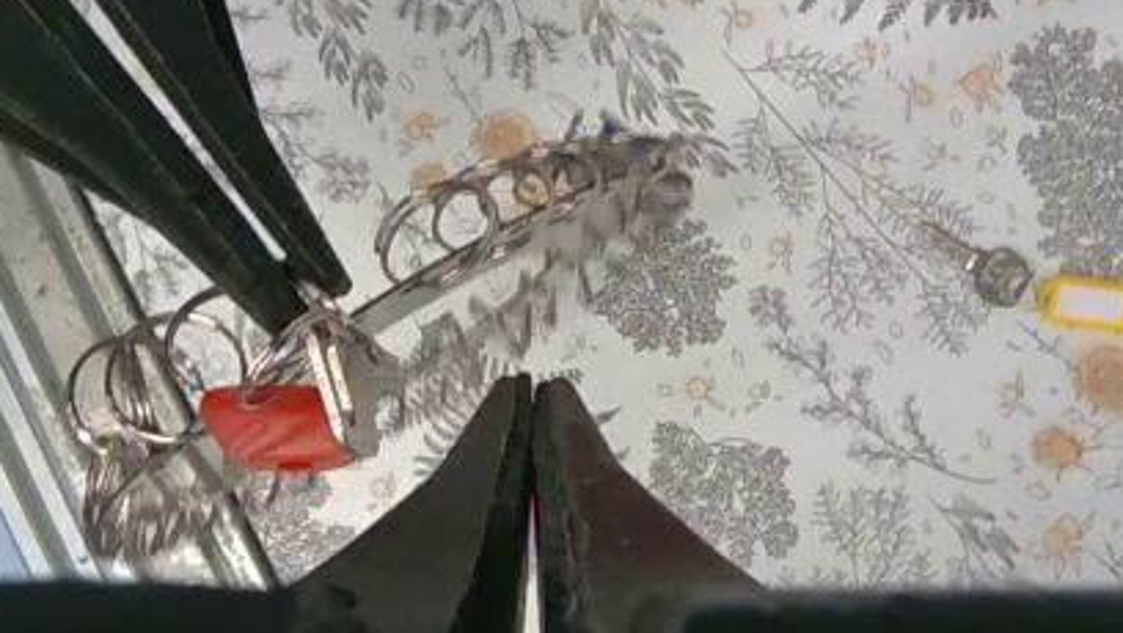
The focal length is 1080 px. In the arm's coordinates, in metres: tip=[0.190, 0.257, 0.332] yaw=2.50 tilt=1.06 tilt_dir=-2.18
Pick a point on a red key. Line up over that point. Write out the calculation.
Red key: pixel (271, 427)
Spot straight below the gripper: (580, 444)
Gap right in the image ≈ -0.041 m
Gap up in the image ≈ -0.005 m
Image right, in the arm's axes = (cos(yaw), sin(yaw)) = (cos(2.50), sin(2.50)) = (-0.801, 0.598)
Image up, in the arm's axes = (-sin(yaw), cos(yaw)) = (-0.598, -0.801)
Move = gap right × image right + gap up × image up = -0.041 × (-0.801, 0.598) + (-0.005) × (-0.598, -0.801) = (0.036, -0.021) m
Goal = tip + move = (0.190, 0.257) + (0.036, -0.021) = (0.226, 0.236) m
Length of the move = √(0.036² + (-0.021)²) = 0.042 m
Lined up before moving (within 0.02 m)? 0.042 ≥ 0.02, so no
